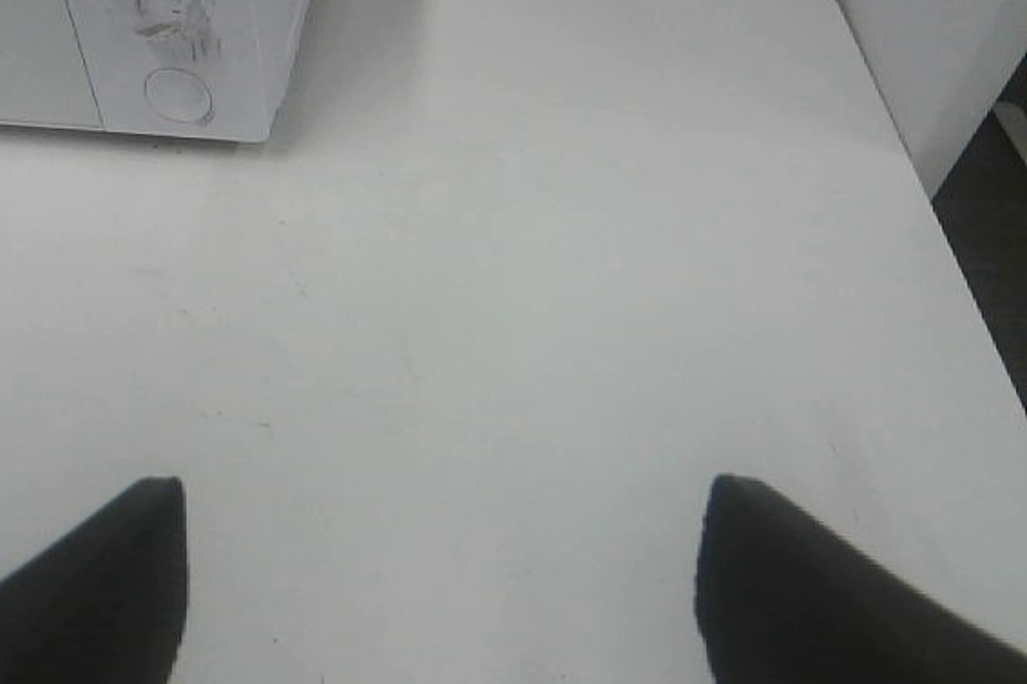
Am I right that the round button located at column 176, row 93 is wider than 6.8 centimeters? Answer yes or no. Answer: no
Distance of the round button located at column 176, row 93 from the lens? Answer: 49.1 centimeters
